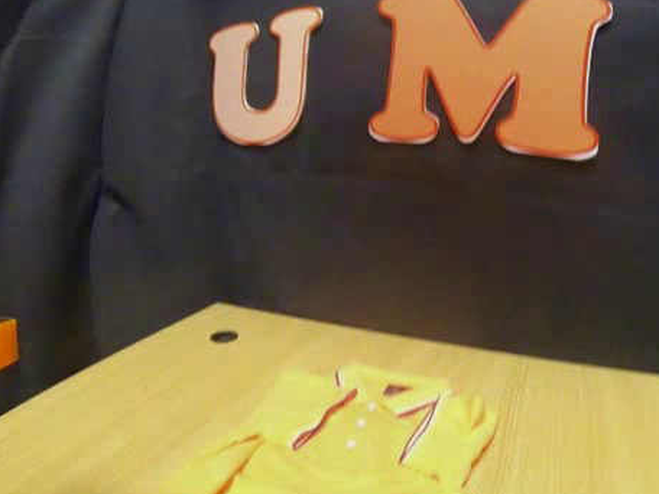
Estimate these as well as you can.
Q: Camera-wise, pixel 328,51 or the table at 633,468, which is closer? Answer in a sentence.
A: The closer one is the table at 633,468.
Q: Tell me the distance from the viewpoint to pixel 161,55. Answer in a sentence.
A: Pixel 161,55 sits about 91.2 cm away.
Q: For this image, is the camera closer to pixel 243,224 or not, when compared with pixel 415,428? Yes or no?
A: no
